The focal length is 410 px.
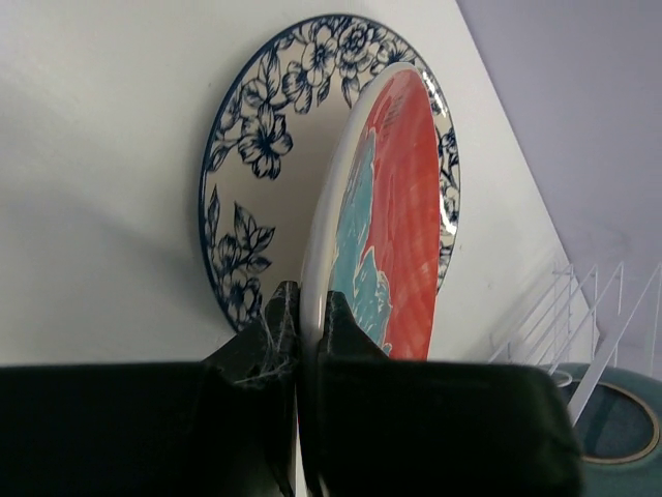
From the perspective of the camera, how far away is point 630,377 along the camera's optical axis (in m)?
0.38

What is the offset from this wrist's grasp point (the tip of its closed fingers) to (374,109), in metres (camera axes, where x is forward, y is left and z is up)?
(-0.006, -0.022, 0.067)

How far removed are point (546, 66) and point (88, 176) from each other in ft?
1.16

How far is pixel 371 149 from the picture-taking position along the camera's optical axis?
0.18 meters

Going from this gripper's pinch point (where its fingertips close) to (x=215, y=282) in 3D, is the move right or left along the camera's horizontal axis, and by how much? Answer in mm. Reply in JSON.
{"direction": "left", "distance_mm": 47}

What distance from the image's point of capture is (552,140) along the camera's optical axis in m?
0.41

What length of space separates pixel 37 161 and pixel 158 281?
68 mm

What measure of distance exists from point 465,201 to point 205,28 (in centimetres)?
26.4

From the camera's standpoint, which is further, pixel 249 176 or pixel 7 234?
pixel 249 176

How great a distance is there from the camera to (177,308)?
197 millimetres

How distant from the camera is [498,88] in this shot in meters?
0.38

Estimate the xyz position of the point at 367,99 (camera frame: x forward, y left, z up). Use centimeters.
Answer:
(13.4, -1.2, 5.0)

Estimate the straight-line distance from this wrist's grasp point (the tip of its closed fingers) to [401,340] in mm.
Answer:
127

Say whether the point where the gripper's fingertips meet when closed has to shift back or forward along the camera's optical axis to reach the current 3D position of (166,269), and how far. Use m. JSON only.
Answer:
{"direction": "forward", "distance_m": 0.041}

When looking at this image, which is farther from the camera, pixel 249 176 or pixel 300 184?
pixel 300 184

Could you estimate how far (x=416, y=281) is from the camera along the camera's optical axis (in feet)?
0.88

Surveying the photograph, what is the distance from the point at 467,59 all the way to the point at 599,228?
302mm

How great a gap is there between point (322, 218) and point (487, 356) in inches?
15.83

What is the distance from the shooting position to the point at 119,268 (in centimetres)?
17.6

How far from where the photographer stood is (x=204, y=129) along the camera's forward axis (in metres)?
0.19

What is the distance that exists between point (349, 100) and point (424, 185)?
0.229 feet

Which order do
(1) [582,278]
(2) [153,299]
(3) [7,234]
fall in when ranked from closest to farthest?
1. (3) [7,234]
2. (2) [153,299]
3. (1) [582,278]

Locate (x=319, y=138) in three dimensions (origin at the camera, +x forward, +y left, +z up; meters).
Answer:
(0.234, 0.007, 0.066)

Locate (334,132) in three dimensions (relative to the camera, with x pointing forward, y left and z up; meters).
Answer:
(0.245, -0.002, 0.072)

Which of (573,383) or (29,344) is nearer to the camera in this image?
(29,344)

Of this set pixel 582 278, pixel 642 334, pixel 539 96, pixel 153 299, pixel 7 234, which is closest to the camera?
pixel 7 234

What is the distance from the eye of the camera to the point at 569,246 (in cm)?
56.4
